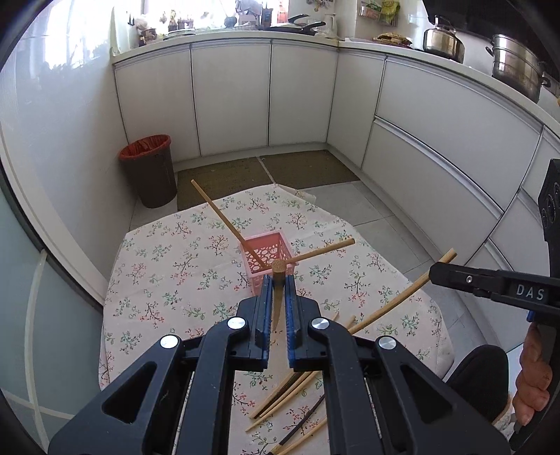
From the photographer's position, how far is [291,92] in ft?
3.414

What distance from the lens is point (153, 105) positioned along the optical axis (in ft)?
2.684

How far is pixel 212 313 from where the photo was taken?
35.6 centimetres

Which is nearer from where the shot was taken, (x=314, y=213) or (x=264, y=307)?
(x=264, y=307)

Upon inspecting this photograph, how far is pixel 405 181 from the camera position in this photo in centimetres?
82.8

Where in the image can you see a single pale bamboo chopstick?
(277, 297)

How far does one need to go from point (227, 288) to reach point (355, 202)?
2.759 ft

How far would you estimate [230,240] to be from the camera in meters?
0.477

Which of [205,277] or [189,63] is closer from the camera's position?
[205,277]

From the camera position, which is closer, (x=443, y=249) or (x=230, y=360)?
(x=230, y=360)

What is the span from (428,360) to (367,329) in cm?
15.5

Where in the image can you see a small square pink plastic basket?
[267, 259]

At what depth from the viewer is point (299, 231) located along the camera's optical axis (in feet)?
1.685

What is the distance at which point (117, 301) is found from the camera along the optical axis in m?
0.344

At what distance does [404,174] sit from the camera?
2.702 ft

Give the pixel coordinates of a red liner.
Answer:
[148, 147]

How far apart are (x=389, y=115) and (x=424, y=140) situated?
0.220m

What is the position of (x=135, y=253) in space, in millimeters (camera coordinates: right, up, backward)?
(-348, -60, -433)

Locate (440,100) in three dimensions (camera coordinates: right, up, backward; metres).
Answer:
(0.582, 0.468, -0.515)

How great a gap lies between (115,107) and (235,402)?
120.8 cm
